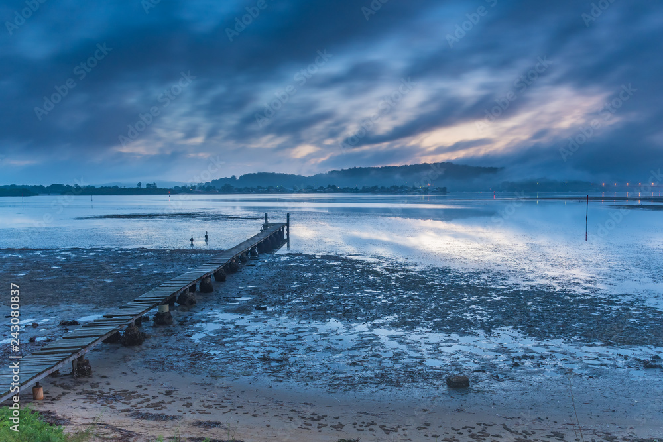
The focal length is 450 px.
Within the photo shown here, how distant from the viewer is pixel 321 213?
7456 cm

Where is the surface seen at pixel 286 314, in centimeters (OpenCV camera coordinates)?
(-134, 281, 1336)

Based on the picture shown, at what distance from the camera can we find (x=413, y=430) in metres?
6.85

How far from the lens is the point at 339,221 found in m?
53.2

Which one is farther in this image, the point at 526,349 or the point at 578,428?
the point at 526,349

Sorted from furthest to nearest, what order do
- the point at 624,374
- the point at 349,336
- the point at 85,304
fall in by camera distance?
the point at 85,304
the point at 349,336
the point at 624,374

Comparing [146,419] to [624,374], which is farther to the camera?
[624,374]

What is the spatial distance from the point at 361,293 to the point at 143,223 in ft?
140

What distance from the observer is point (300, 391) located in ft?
27.1

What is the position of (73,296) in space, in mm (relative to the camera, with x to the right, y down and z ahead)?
(-9081, 2658, 15648)

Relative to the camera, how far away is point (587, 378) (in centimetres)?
872

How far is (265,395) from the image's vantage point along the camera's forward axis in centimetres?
805

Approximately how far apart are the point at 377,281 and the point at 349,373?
913 centimetres

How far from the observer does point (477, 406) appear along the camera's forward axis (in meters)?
7.65

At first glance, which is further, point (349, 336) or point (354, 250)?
point (354, 250)

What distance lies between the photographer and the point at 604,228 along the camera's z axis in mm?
41406

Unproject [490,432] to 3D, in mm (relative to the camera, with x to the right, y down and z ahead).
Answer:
(2427, 3219, 6773)

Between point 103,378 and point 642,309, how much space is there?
48.0 feet

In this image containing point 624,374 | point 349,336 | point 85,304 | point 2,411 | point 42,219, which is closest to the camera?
point 2,411

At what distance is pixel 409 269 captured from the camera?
20.7m

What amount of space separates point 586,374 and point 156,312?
1155 centimetres

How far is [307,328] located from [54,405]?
6.08 meters

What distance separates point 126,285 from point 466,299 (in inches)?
500
